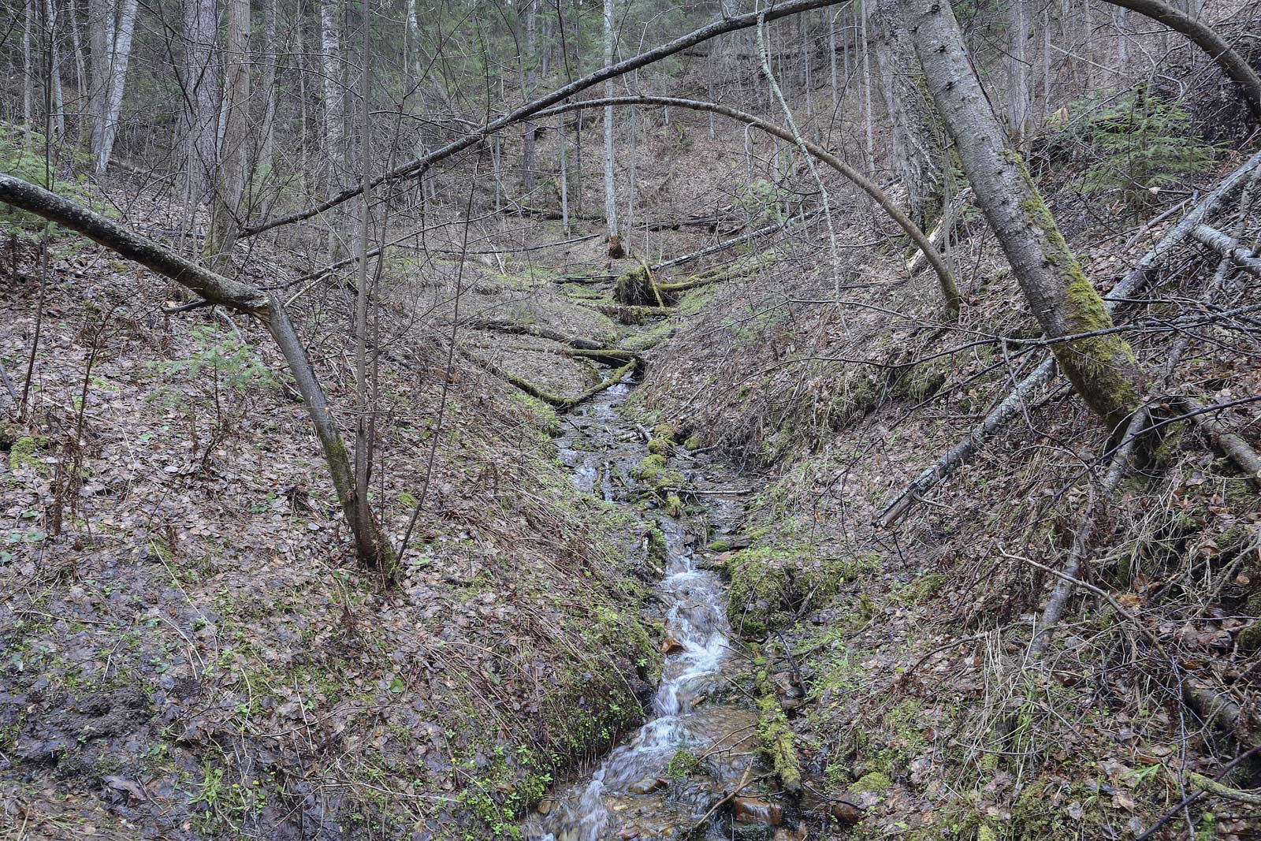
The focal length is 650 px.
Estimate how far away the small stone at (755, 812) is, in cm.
409.4
